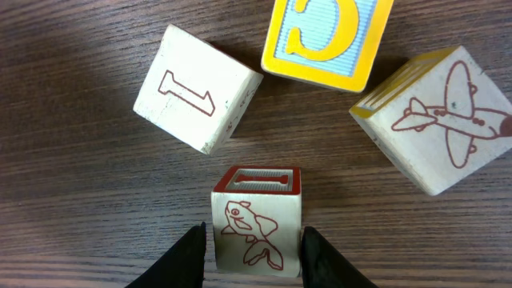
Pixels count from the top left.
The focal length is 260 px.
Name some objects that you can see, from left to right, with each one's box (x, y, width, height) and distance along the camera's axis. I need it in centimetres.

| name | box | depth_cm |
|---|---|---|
| airplane toy block | [134, 25, 128, 129] | 7.8 |
| airplane toy block | [211, 166, 91, 112] | 8.3 |
| airplane toy block | [262, 0, 132, 92] | 6.9 |
| airplane toy block | [350, 46, 162, 149] | 6.8 |

